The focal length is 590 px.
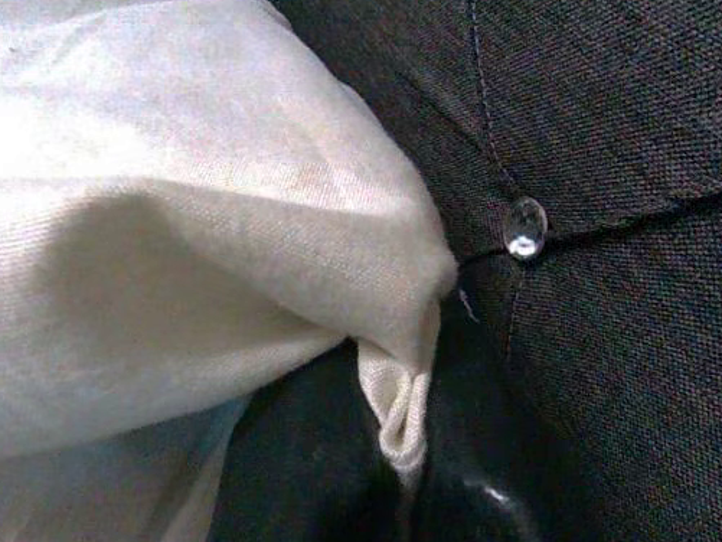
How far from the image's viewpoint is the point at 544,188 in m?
0.14

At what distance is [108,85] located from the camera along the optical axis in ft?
0.29

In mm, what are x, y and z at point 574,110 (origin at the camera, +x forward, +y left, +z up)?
(127, -44, 34)

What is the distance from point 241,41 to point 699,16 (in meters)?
0.08

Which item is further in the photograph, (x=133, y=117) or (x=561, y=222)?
(x=561, y=222)

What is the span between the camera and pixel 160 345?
6.2cm

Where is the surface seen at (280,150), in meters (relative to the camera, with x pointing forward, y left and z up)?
(0.078, 0.011, 0.016)

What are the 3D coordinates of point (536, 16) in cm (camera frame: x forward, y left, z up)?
(13.2, -3.8, 5.6)

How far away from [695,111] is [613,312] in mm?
44

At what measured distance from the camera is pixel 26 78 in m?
0.10

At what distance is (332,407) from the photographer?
0.207 feet

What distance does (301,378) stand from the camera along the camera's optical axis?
65mm

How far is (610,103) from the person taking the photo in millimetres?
119

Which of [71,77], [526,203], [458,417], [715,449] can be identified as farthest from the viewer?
[526,203]

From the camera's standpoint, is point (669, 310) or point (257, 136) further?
point (669, 310)

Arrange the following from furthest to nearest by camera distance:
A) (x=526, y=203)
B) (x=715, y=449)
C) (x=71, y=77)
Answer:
(x=526, y=203), (x=715, y=449), (x=71, y=77)

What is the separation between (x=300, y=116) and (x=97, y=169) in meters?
0.03

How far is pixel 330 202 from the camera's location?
7.0cm

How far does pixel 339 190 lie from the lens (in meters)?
0.07

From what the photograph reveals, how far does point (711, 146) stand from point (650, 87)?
0.02 m

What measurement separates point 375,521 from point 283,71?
0.244 ft

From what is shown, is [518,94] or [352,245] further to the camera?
[518,94]

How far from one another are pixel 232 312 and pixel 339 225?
15 mm
